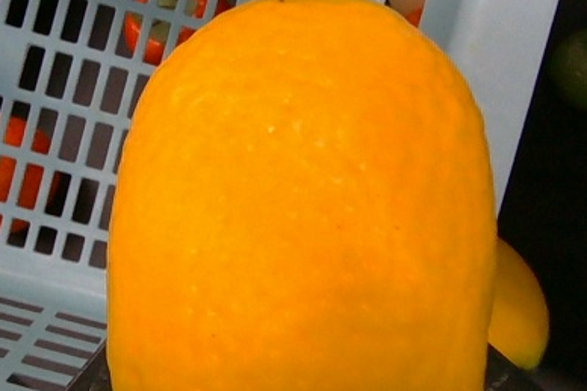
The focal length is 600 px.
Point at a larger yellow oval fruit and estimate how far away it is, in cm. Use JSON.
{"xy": [301, 246], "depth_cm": 6.2}
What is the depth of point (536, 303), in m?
0.332
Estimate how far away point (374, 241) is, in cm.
6.3
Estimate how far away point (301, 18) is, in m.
0.069
